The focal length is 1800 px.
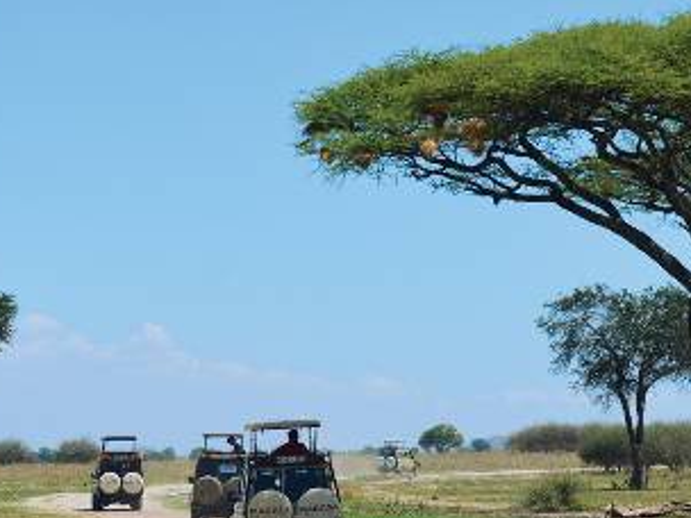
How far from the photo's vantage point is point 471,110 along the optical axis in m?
28.4

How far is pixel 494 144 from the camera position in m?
29.9

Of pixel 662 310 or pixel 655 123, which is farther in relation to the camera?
pixel 662 310

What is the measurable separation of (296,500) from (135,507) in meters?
29.1

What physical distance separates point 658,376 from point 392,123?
47862 mm

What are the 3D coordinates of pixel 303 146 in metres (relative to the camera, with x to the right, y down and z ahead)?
(-0.71, -1.93, 31.08)

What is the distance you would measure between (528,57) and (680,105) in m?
2.49

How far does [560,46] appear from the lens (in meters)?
28.3

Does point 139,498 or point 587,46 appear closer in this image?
point 587,46

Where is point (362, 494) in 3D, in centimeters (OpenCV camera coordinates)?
(64, 886, 6798)

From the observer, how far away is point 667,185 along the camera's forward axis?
97.6ft

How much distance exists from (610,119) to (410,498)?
36.1 m

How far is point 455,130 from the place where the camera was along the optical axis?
29214 mm

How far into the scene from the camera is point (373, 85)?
30.3 m

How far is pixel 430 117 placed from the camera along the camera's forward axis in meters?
28.9

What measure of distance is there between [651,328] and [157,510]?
2590 centimetres

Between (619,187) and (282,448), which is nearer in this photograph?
(282,448)

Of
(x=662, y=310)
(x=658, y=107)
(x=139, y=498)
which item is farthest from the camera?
(x=662, y=310)

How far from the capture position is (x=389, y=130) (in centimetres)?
2956

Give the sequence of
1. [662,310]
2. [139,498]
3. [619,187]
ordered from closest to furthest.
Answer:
1. [619,187]
2. [139,498]
3. [662,310]

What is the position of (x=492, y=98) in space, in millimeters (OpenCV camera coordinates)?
(2285, -2502, 28083)

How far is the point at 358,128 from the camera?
99.3 ft

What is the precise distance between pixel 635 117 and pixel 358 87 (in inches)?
186
